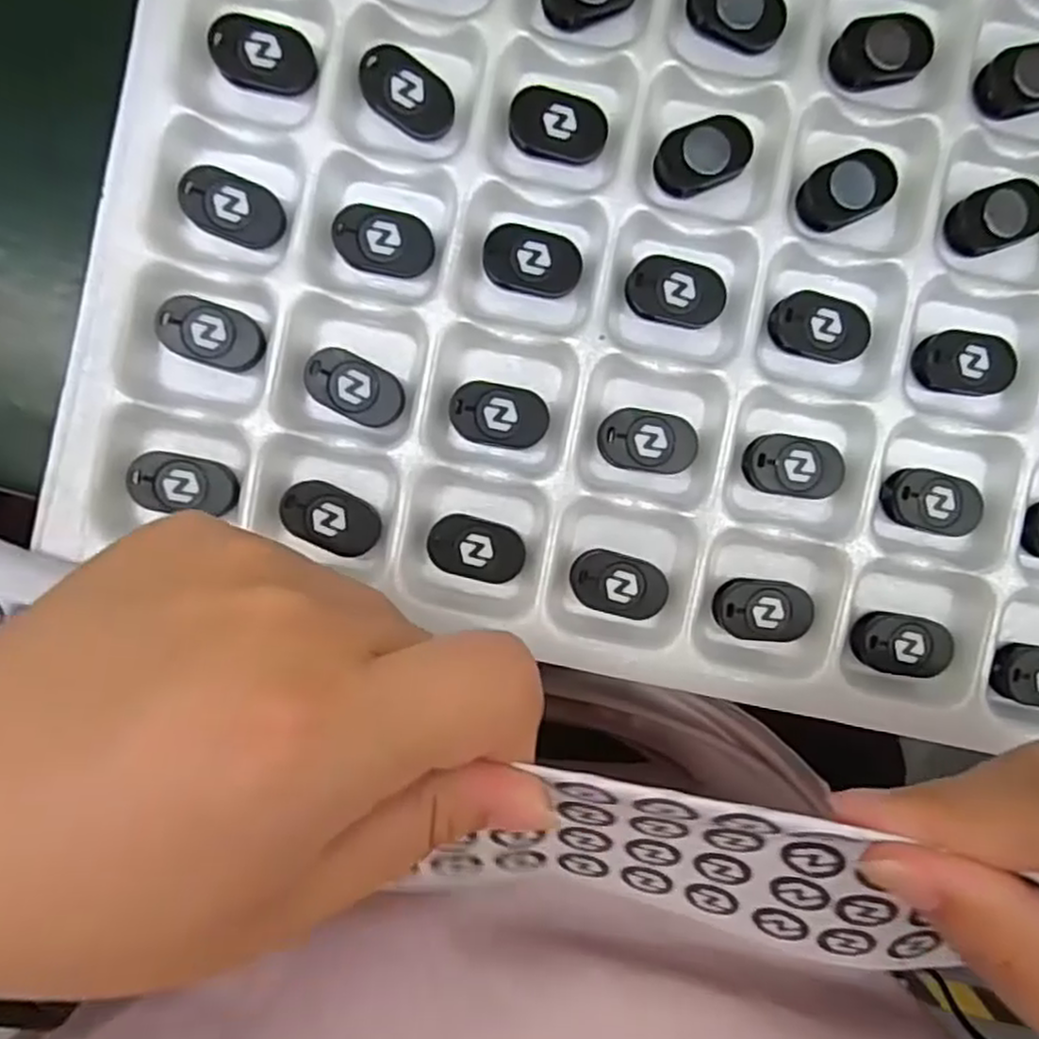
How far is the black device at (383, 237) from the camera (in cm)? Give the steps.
Edge pixels: (331, 230), (435, 254)
True span ≈ 3.1 cm
Apparent span = √((435 - 331)² + (254 - 230)²) = 107 px
Focal length ≈ 750 px
Distance from the camera = focal length × true span / apparent span = 750 × 3.1 / 107 = 21.7 cm
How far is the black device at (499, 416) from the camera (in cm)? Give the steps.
Edge pixels: (450, 406), (549, 424)
True span ≈ 3.0 cm
Apparent span = √((549 - 450)² + (424 - 406)²) = 101 px
Distance from the camera = focal length × true span / apparent span = 750 × 3.0 / 101 = 22.3 cm
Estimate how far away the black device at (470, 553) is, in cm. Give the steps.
Edge pixels: (427, 537), (525, 561)
True span ≈ 3.0 cm
Apparent span = √((525 - 427)² + (561 - 537)²) = 101 px
Distance from the camera = focal length × true span / apparent span = 750 × 3.0 / 101 = 22.3 cm
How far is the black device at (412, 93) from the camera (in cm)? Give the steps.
Edge pixels: (361, 58), (451, 128)
True span ≈ 3.3 cm
Apparent span = √((451 - 361)² + (128 - 58)²) = 114 px
Distance from the camera = focal length × true span / apparent span = 750 × 3.3 / 114 = 21.7 cm
